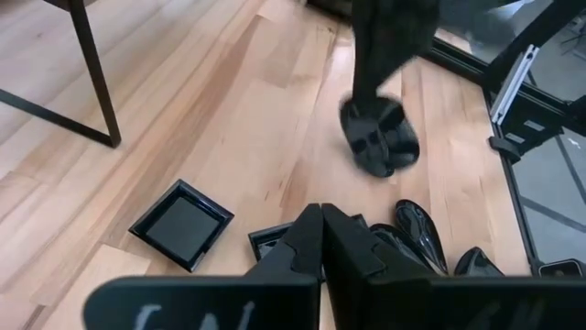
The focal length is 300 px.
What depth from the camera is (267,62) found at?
17.14 inches

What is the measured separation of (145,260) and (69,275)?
5.2 cm

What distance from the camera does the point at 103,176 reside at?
10.60 inches

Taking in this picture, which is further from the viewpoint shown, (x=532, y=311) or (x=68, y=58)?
(x=68, y=58)

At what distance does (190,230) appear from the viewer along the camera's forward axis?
0.860 feet

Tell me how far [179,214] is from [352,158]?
22.2cm

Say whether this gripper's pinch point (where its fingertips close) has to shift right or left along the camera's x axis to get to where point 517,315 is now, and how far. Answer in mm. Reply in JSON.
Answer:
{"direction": "right", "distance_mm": 17}

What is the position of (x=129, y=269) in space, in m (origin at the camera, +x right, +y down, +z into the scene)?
(-0.133, 0.081, 0.236)

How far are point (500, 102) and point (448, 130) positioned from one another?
0.547 feet

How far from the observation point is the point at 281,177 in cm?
33.3

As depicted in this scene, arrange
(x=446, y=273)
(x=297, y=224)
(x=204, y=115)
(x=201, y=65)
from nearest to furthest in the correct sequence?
(x=297, y=224) → (x=446, y=273) → (x=204, y=115) → (x=201, y=65)

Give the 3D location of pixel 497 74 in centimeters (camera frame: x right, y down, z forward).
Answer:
(41.4, -19.1, 60.0)

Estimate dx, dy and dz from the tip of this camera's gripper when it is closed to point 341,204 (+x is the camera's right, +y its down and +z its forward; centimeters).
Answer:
(4.3, 2.3, 22.9)

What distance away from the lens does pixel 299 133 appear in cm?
37.8

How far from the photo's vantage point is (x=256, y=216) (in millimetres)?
297

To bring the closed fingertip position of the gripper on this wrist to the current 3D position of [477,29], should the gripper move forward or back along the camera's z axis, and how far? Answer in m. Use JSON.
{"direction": "forward", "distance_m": 0.086}

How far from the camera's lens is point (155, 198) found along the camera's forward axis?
0.274 meters

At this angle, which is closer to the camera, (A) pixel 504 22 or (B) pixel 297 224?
(B) pixel 297 224

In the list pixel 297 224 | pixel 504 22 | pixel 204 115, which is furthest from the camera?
pixel 204 115

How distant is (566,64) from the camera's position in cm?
314.0

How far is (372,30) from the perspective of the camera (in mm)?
254

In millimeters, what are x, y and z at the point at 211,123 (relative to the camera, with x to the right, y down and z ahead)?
(-96, -52, 342)

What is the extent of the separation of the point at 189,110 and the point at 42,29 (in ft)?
0.623

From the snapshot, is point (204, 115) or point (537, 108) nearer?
point (204, 115)

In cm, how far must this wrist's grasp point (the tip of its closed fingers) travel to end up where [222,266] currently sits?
18.1

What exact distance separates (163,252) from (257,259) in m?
0.079

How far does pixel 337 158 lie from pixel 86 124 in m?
0.275
